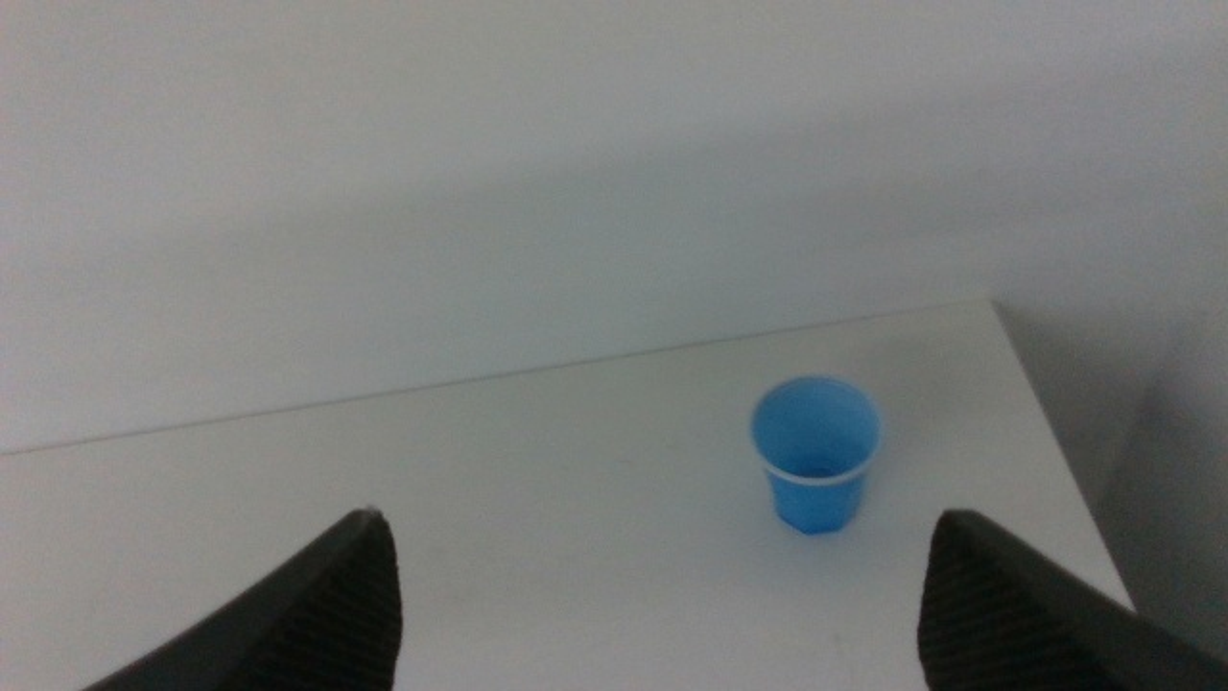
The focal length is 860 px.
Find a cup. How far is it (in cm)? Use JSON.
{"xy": [816, 423], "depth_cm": 49.3}
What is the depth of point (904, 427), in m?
0.542
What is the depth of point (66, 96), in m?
0.448
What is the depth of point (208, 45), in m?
0.432
